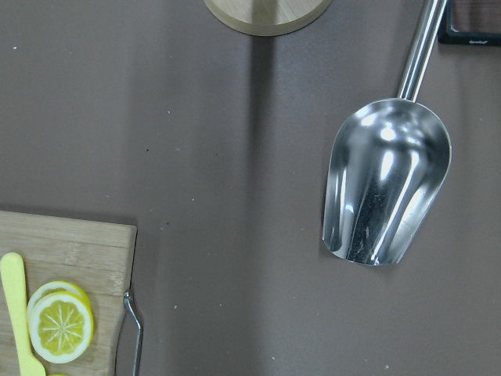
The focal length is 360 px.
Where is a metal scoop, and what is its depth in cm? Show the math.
Location: (388, 181)
Endpoints: (357, 111), (451, 155)
Apparent span = √((451 − 357)² + (155 − 111)²) = 104 px
Physical span ≈ 8.5 cm
Depth = focal length × physical span / apparent span = 360 × 8.5 / 104 = 29.4 cm
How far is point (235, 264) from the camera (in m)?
0.347
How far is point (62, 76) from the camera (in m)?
0.375
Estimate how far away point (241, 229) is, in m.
0.349
